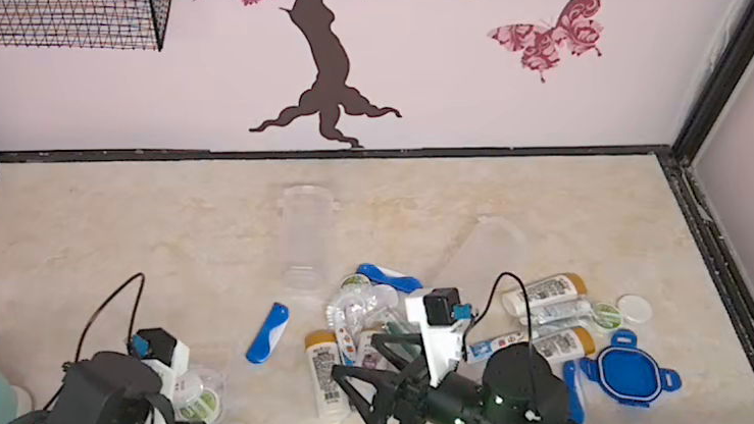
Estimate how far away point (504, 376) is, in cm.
65.1
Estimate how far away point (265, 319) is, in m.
1.031
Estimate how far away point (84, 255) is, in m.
1.112
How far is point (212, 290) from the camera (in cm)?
106.6
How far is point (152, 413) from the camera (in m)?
0.542
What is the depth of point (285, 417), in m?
0.941
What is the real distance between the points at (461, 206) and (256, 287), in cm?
35.3
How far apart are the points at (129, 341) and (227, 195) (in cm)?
58.6
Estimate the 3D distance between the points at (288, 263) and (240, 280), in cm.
7.6
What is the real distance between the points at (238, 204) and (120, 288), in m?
0.648
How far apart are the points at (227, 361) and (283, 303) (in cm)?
11.9
